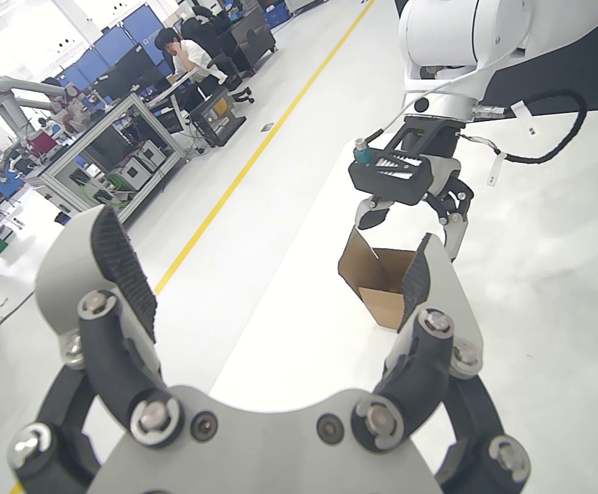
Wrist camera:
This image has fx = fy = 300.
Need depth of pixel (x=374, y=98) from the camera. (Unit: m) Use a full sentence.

In this image, the depth of pixel (x=374, y=98) is roughly 2.275 m.

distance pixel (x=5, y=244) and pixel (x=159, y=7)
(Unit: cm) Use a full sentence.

The straight-line distance between pixel (x=5, y=244) and pixel (x=159, y=7) is 590.3 cm.

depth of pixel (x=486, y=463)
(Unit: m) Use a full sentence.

Pixel (x=486, y=463) has a depth from the camera of 0.070 m.

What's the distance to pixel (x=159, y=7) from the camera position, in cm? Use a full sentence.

Pixel (x=159, y=7) lies at roughly 542.9 cm from the camera.

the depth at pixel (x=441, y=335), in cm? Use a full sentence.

In camera coordinates, pixel (x=441, y=335) has a depth of 8.5 cm.

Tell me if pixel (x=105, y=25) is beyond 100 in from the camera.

yes

